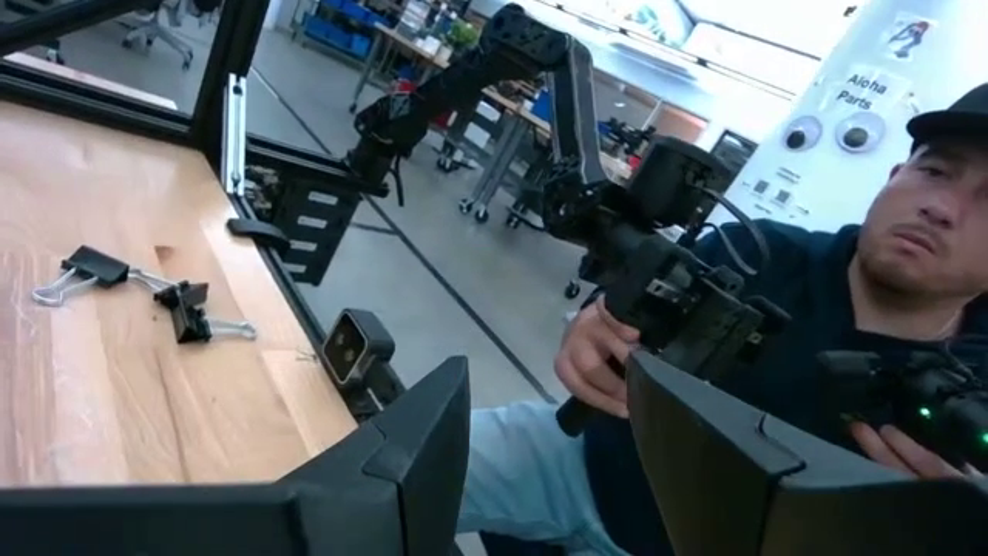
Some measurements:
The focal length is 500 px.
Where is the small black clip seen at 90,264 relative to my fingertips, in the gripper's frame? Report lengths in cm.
The gripper should go 29.7 cm to the left, 5.1 cm down and 23.2 cm forward.
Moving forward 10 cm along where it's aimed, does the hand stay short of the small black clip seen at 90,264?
yes
